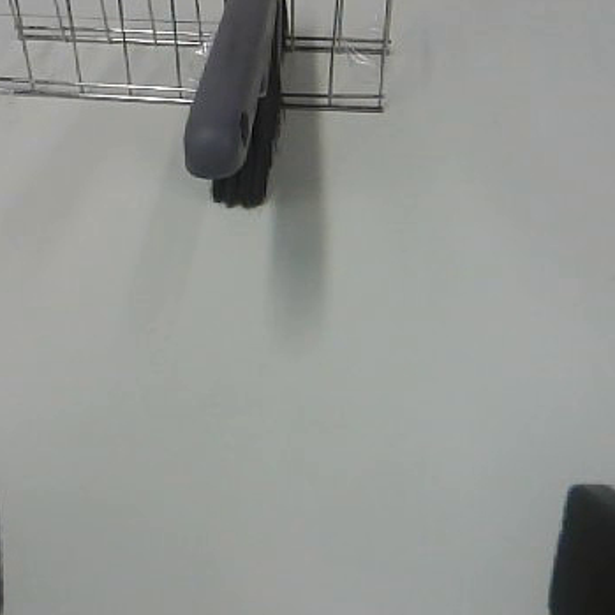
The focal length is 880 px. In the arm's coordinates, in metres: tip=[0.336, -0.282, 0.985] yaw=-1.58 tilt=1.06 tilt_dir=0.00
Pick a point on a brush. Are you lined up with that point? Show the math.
Brush: pixel (237, 66)
Going straight down, the gripper lands: below the image
Gap right in the image ~ -0.017 m
Gap up in the image ~ 0.335 m
Image right, in the arm's axes = (cos(yaw), sin(yaw)) = (cos(-1.58), sin(-1.58)) = (-0.009, -1.000)
Image up, in the arm's axes = (-sin(yaw), cos(yaw)) = (1.000, -0.009)
Move = gap right * image right + gap up * image up = -0.017 * (-0.009, -1.000) + 0.335 * (1.000, -0.009) = (0.335, 0.014) m
Goal = tip + move = (0.336, -0.282) + (0.335, 0.014) = (0.671, -0.268) m
Distance to move = sqrt(0.335**2 + 0.014**2) = 0.335 m
Lined up (within 0.02 m)? 0.335 >= 0.02, so no
